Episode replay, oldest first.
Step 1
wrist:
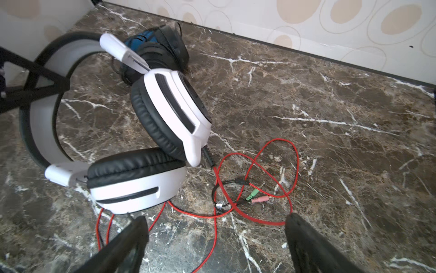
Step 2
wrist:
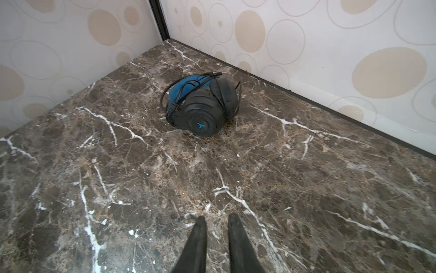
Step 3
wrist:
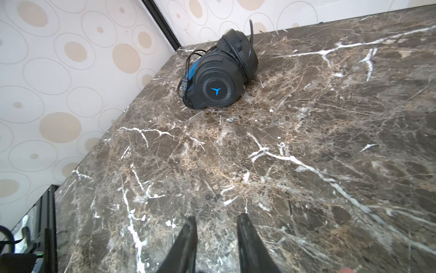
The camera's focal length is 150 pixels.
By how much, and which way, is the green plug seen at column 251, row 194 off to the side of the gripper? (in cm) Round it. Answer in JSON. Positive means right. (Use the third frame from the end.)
{"right_cm": 7}
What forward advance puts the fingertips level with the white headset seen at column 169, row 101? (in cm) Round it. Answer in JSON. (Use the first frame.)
{"result_cm": 8}
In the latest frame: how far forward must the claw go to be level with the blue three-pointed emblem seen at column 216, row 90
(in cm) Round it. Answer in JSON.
{"result_cm": 23}
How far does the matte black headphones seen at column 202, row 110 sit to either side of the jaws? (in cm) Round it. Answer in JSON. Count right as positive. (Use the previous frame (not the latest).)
{"right_cm": -3}
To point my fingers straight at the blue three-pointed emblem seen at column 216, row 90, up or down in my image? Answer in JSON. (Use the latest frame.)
{"result": "up"}
